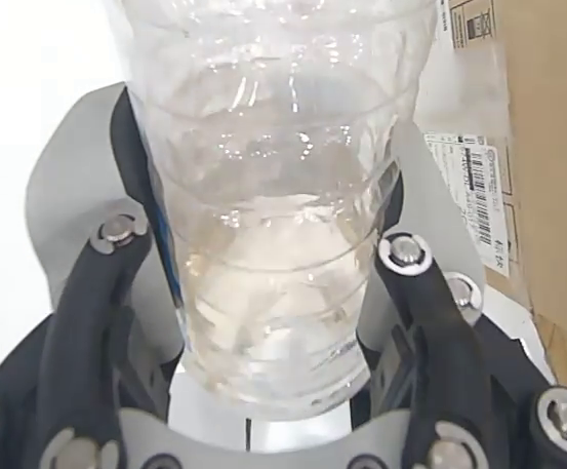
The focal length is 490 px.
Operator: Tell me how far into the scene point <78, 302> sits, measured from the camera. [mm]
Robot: 83 mm
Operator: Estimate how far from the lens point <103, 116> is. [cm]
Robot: 11.0 cm
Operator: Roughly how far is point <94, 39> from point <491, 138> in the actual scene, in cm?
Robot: 29.4 cm
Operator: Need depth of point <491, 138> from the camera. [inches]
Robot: 10.4 in
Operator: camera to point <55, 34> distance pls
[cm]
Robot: 35.2 cm
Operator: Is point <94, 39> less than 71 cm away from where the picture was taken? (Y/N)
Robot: Y
